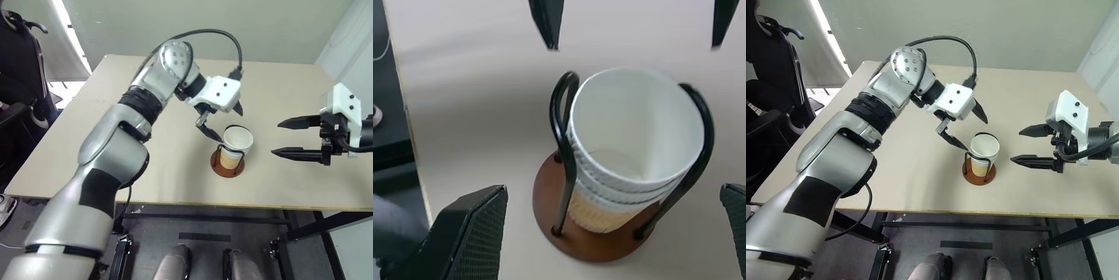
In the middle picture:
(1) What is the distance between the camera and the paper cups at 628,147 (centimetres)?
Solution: about 25.7 centimetres
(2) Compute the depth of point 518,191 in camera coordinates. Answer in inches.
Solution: about 12.0 inches
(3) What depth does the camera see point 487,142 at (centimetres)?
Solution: about 32.6 centimetres
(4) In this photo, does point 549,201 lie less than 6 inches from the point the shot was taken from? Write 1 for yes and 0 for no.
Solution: 0
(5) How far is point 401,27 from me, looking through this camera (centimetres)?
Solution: about 38.9 centimetres
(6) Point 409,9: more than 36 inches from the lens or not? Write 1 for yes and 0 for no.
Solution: 0
